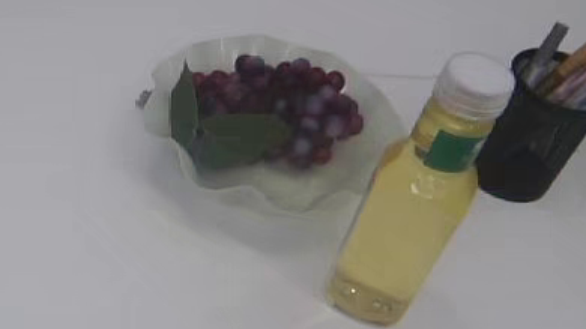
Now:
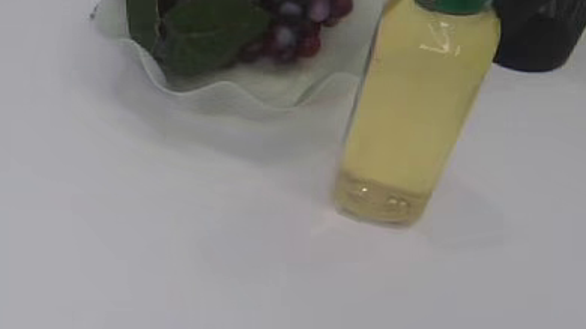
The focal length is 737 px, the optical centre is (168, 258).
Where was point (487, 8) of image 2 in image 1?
[468, 167]
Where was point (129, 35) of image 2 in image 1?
[171, 133]
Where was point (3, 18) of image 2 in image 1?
[60, 93]
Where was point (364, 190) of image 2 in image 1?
[353, 291]
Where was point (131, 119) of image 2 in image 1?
[161, 200]
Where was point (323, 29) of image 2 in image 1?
[336, 142]
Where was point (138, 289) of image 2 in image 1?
out of view
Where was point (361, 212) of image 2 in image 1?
[349, 309]
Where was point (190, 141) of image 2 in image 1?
[210, 226]
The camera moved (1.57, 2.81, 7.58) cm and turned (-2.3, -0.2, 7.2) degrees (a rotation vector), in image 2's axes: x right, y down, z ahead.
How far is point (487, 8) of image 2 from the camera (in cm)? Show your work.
Same point in image 1: (468, 167)
Lens distortion: small
Without the rotation = (468, 167) rotated by (2.3, 0.2, -7.2) degrees = (457, 99)
Parallax in y = 99 - 8 = 91 px
Pixels from centre = 99 - 258 = -159 px
Depth = (focal length * move down - pixels from centre * move ahead) / parallax = (737 * 2.81 - (-159) * 7.58) / 91 = (2070.97 - (-1205.22)) / 91 = 3276.19 / 91 = 36.0 cm
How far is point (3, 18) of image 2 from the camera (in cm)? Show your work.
Same point in image 1: (60, 93)
Lens distortion: small
Without the rotation = (60, 93) rotated by (2.3, 0.2, -7.2) degrees = (40, 77)
Parallax in y = 77 - 18 = 59 px
Pixels from centre = 77 - 258 = -181 px
Depth = (focal length * move down - pixels from centre * move ahead) / parallax = (737 * 2.81 - (-181) * 7.58) / 59 = (2070.97 - (-1371.98)) / 59 = 3442.95 / 59 = 58.4 cm
